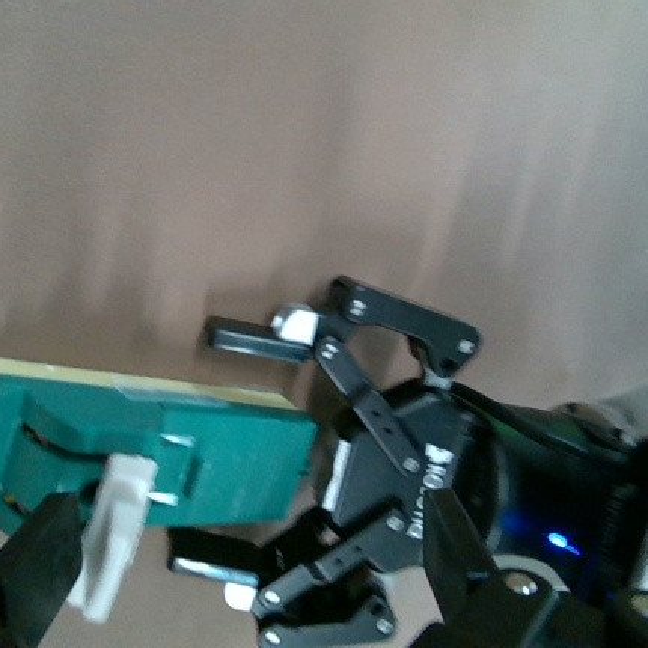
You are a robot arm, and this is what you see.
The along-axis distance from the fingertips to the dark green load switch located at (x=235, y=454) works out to 48 mm.
